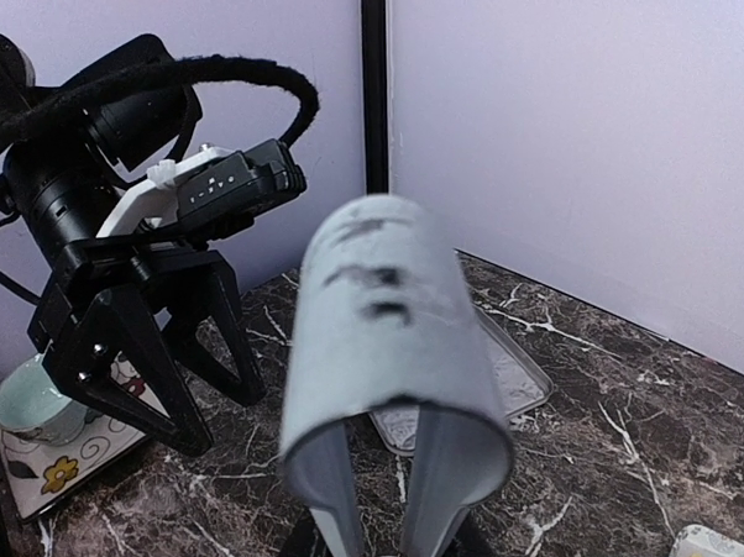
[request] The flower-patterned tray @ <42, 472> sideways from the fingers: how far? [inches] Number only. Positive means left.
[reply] 13.3
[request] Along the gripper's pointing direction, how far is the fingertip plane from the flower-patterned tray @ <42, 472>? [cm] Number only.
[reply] 13.0
